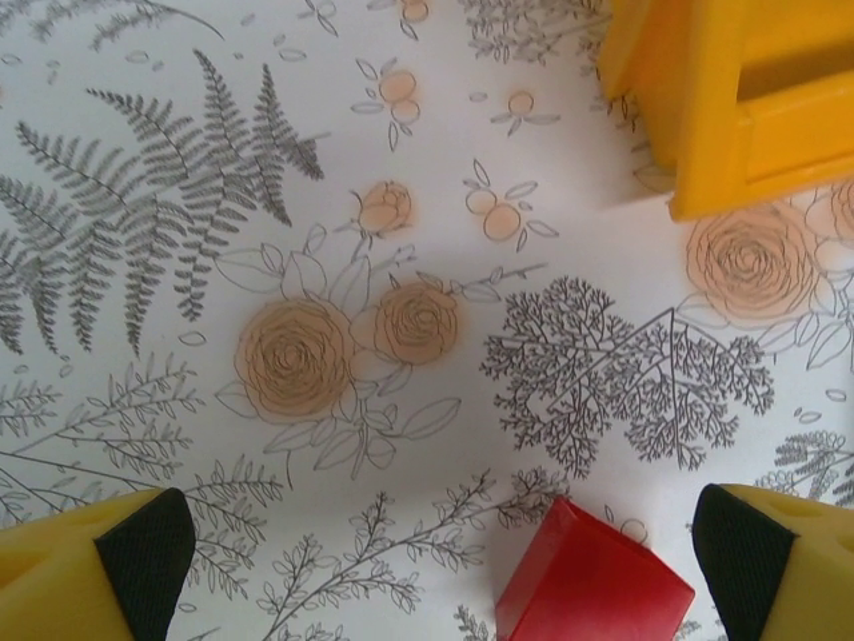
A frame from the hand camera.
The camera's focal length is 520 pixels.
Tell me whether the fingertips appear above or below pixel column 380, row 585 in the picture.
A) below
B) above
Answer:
B
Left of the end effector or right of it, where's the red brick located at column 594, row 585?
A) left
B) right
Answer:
B
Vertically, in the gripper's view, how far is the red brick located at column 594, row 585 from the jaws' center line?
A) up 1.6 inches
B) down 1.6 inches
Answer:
B
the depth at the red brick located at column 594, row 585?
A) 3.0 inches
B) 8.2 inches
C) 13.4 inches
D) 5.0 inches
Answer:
D
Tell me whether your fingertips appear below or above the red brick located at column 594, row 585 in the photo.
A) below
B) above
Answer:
B
